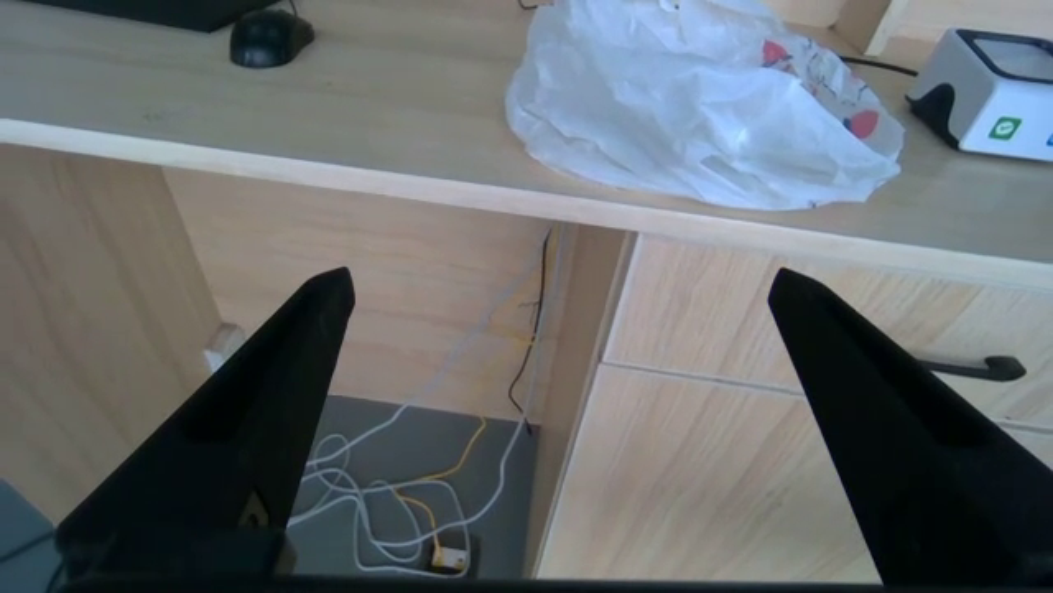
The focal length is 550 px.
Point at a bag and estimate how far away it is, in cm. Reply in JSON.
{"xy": [691, 99], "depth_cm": 27.1}
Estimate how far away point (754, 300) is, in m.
0.375
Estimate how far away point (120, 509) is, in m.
0.066
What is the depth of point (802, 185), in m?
0.305
